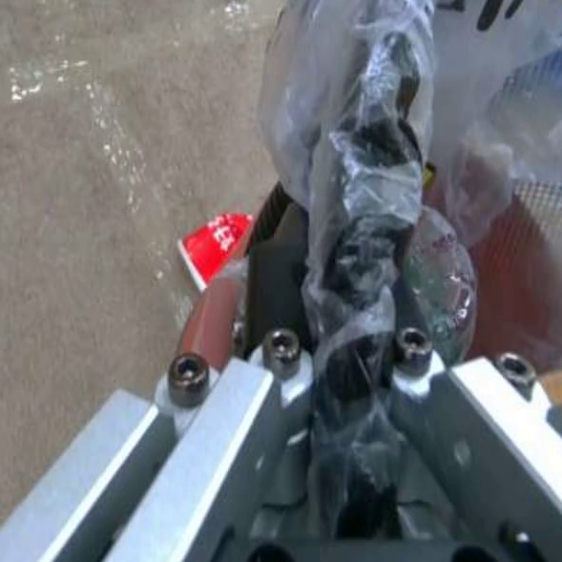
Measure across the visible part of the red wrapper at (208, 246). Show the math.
True span ≈ 8.7 cm
Endpoints: (187, 270), (240, 213)
Span in the image = √((240 − 187)² + (270 − 213)²) = 78 px
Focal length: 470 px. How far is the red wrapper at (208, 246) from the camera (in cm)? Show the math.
Distance = focal length × true span / span in the image = 470 × 8.7 / 78 = 52.4 cm
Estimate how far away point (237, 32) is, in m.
0.697
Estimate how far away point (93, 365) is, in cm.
47.1
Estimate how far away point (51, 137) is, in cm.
53.3
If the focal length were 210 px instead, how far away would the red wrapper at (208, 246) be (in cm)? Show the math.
Distance = focal length × true span / span in the image = 210 × 8.7 / 78 = 23.4 cm
